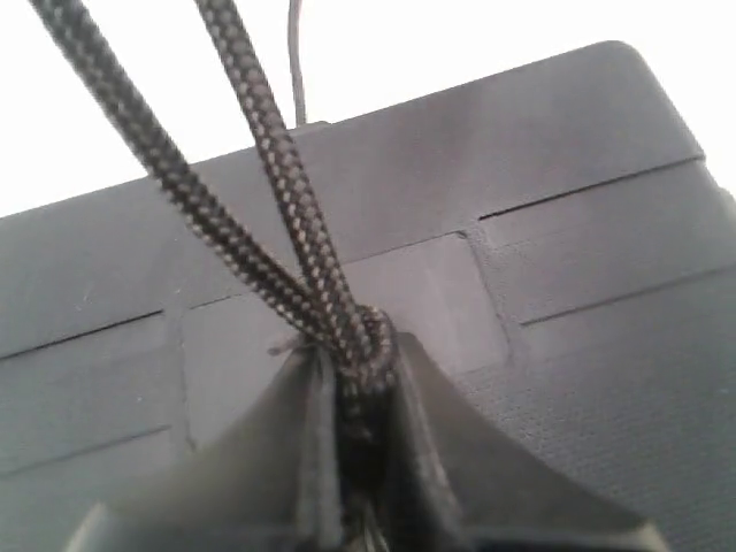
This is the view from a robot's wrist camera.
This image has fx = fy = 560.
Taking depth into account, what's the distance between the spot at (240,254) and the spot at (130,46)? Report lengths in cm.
29.0 cm.
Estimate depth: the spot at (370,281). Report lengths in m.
0.162 m.
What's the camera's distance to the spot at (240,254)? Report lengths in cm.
10.1 cm.
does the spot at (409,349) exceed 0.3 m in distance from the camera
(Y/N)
N.
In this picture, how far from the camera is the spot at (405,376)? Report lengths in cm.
9.5 cm.
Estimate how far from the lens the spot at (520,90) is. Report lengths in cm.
17.9 cm.
